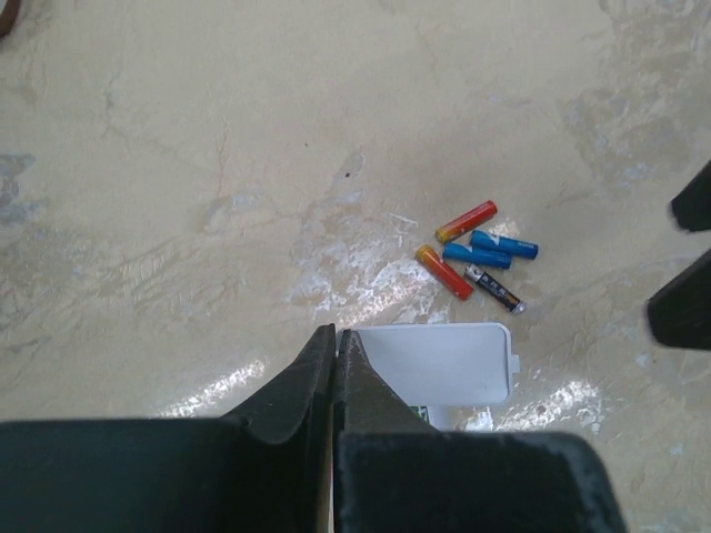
1. Given 0.1 metres, is the surface at <53, 392> nearer the camera than that? Reply YES or NO.
NO
2. Given 0.7 metres, is the surface at <566, 72> nearer the camera than that? Reply YES or NO.
YES
3. Given 0.04 metres, is the surface at <267, 410> nearer the camera than that? Reply YES or NO.
NO
